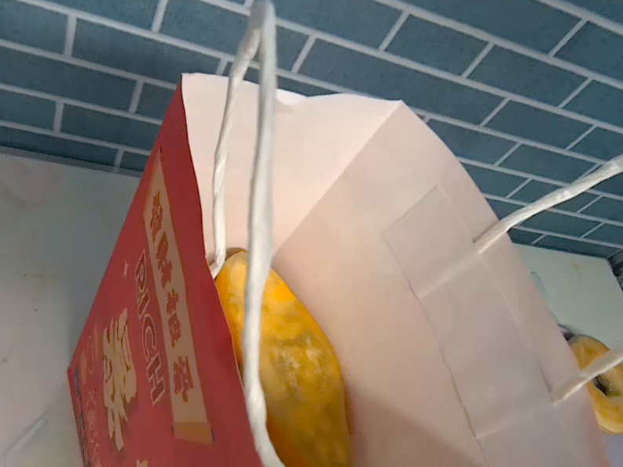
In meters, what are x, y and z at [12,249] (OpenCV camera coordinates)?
(-0.250, 0.013, 0.403)

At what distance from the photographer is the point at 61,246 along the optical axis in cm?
42.6

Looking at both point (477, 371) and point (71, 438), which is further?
point (71, 438)

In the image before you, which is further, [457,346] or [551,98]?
[551,98]

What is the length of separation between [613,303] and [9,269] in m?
0.780

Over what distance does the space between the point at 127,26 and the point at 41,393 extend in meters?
0.271

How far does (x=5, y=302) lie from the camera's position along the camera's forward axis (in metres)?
0.378

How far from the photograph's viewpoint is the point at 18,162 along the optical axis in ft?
1.472

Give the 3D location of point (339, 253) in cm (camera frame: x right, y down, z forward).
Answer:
(1.2, 1.1, 27.9)

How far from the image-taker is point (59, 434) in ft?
1.142

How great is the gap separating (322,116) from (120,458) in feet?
0.556

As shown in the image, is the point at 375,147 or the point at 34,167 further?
the point at 34,167

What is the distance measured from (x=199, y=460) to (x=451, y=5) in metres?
0.423

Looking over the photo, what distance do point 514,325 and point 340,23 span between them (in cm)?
30.2

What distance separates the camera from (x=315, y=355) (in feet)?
0.966

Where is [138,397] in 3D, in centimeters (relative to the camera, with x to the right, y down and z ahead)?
(-6.6, 5.8, 18.5)

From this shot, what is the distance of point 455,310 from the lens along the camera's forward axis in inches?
9.56

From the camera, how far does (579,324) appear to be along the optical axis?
74.6 cm

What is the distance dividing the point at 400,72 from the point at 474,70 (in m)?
0.071

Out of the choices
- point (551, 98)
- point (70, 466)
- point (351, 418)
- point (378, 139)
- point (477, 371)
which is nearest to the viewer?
point (477, 371)

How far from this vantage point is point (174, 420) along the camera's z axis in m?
0.151

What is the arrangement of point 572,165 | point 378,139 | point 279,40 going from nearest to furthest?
point 378,139, point 279,40, point 572,165

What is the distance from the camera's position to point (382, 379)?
0.878ft
